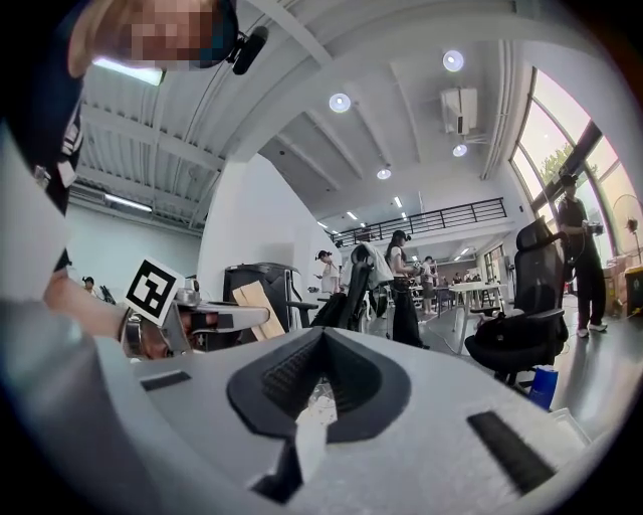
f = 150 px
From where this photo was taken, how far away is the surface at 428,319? 296.4 centimeters
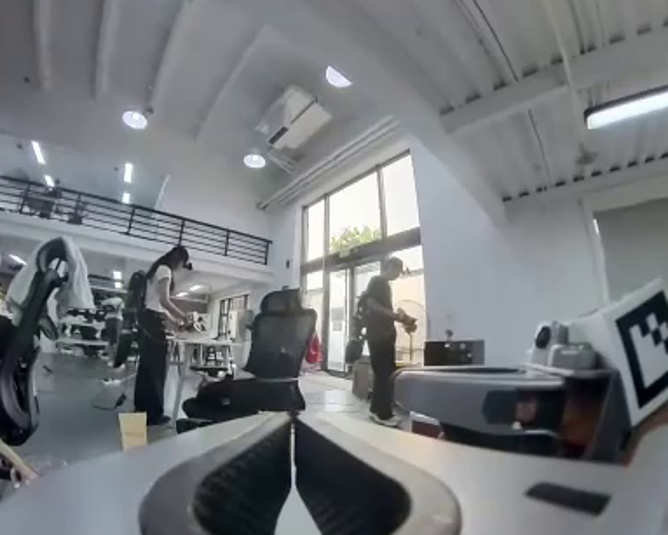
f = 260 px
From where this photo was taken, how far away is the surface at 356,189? 562.7 centimeters
